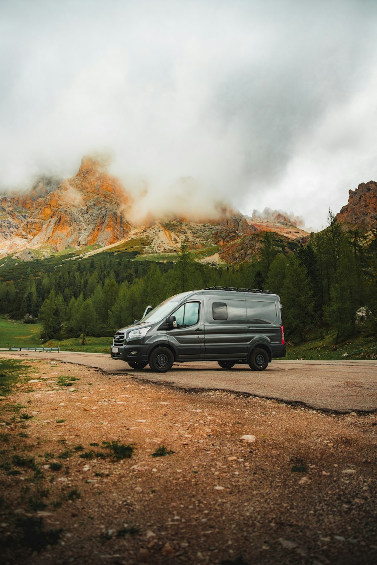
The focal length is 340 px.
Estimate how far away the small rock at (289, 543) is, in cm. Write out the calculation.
Opposite edges: (278, 540), (297, 546)
Actual span: about 13.4 cm
Span in the image = sqrt((297 - 278)^2 + (546 - 540)^2) = 20 px
Depth = focal length * actual span / span in the image = 340 * 13.4 / 20 = 227.8 cm
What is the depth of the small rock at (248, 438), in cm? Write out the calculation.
Opposite edges: (239, 438), (256, 439)
Actual span: about 21.4 cm
Span in the image = sqrt((256 - 239)^2 + (439 - 438)^2) = 17 px
Depth = focal length * actual span / span in the image = 340 * 21.4 / 17 = 428.0 cm
